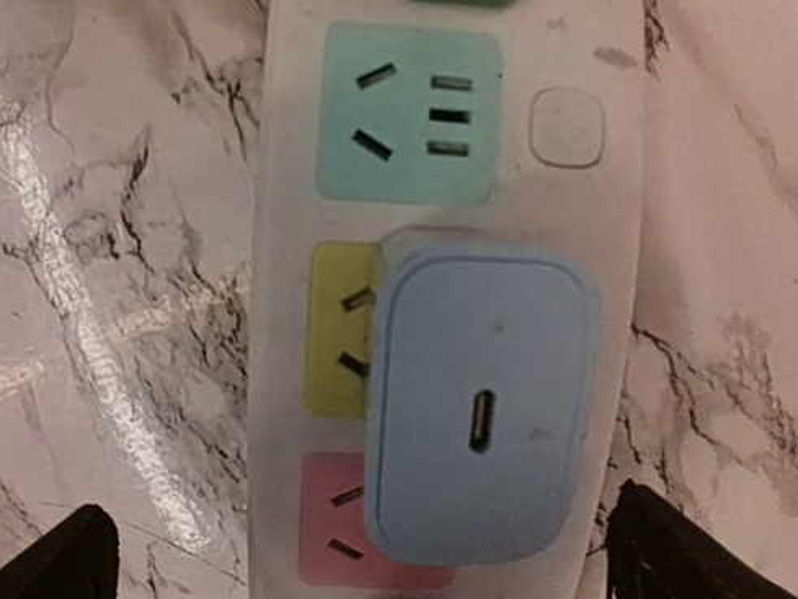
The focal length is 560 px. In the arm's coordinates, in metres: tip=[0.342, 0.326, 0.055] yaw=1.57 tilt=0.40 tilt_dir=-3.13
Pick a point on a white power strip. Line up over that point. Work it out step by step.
White power strip: at (565, 196)
Going straight down, the gripper lands at: (355, 505)
Error right in the picture: about 0.042 m
Error up in the picture: about 0.062 m
Picture right, in the arm's axes = (cos(yaw), sin(yaw)) = (cos(1.57), sin(1.57)) = (0.001, 1.000)
Picture up, in the arm's axes = (-sin(yaw), cos(yaw)) = (-1.000, 0.001)
Move = error right * picture right + error up * picture up = 0.042 * (0.001, 1.000) + 0.062 * (-1.000, 0.001) = (-0.062, 0.042) m
Target = tip + move = (0.342, 0.326) + (-0.062, 0.042) = (0.280, 0.368) m
Length of the move = sqrt((-0.062)^2 + 0.042^2) = 0.075 m
Lined up before the move (within 0.02 m)? 0.075 >= 0.02, so no
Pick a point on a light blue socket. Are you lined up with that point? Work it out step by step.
Light blue socket: at (413, 88)
Going straight down, the gripper lands at: (355, 505)
Error right in the picture: about 0.012 m
Error up in the picture: about 0.082 m
Picture right, in the arm's axes = (cos(yaw), sin(yaw)) = (cos(1.57), sin(1.57)) = (0.001, 1.000)
Picture up, in the arm's axes = (-sin(yaw), cos(yaw)) = (-1.000, 0.001)
Move = error right * picture right + error up * picture up = 0.012 * (0.001, 1.000) + 0.082 * (-1.000, 0.001) = (-0.082, 0.012) m
Target = tip + move = (0.342, 0.326) + (-0.082, 0.012) = (0.260, 0.338) m
Length of the move = sqrt((-0.082)^2 + 0.012^2) = 0.083 m
Lined up (within 0.02 m)? 0.083 >= 0.02, so no
